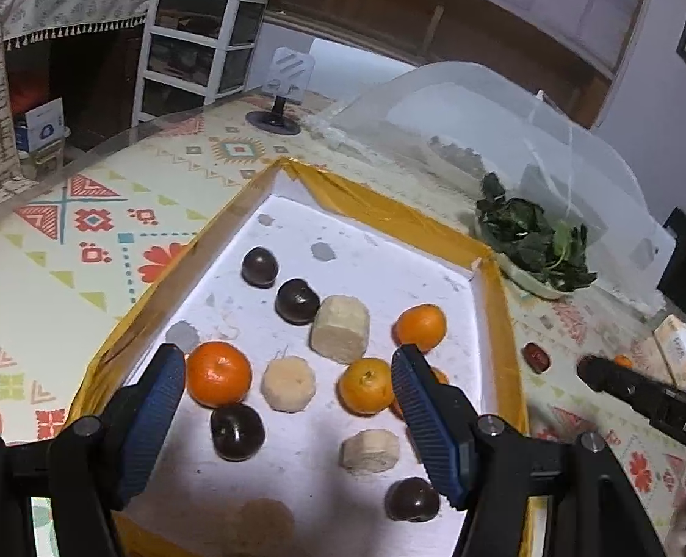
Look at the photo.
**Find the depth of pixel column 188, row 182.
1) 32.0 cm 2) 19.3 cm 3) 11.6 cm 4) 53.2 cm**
1)

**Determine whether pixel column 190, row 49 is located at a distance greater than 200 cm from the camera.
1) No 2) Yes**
1)

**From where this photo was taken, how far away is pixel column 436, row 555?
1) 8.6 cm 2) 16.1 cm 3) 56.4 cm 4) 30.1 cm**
2)

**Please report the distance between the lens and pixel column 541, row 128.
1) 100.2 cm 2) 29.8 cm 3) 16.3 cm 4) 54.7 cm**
4)

